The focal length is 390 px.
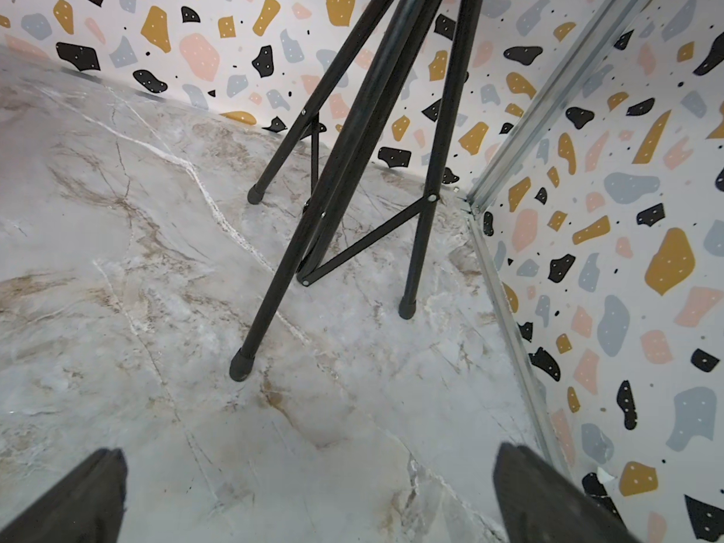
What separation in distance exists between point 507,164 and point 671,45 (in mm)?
228

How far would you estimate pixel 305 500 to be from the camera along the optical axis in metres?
0.30

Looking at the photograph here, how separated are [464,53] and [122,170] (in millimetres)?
375

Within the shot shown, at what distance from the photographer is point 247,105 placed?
571mm

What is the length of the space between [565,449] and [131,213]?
539mm

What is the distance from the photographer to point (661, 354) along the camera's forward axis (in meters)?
0.42

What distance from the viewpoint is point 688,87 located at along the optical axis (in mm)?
442

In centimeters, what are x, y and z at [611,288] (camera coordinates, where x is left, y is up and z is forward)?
(-27.4, -1.6, 48.0)

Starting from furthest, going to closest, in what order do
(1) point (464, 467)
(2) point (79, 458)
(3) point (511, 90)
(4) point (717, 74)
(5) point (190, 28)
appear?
1. (3) point (511, 90)
2. (5) point (190, 28)
3. (4) point (717, 74)
4. (1) point (464, 467)
5. (2) point (79, 458)

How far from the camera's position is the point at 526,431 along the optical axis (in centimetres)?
43.2

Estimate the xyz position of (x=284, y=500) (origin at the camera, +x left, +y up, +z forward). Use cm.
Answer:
(6.0, -15.8, 29.8)

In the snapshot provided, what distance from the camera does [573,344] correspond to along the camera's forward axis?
51.0 centimetres

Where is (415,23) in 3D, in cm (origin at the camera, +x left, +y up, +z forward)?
(-2.9, 13.2, 22.0)

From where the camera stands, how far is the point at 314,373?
368 millimetres

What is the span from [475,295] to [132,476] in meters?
0.41

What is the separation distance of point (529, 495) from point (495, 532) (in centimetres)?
31.4

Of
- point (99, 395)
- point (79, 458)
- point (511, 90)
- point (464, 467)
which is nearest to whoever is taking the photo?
point (79, 458)

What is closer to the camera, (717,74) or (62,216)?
(62,216)

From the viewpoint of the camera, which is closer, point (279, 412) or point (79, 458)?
point (79, 458)

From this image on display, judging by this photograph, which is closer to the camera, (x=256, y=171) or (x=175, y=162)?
(x=175, y=162)

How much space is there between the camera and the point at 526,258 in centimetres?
60.6

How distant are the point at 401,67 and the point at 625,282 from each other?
1.182ft

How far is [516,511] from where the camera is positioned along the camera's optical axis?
98 mm
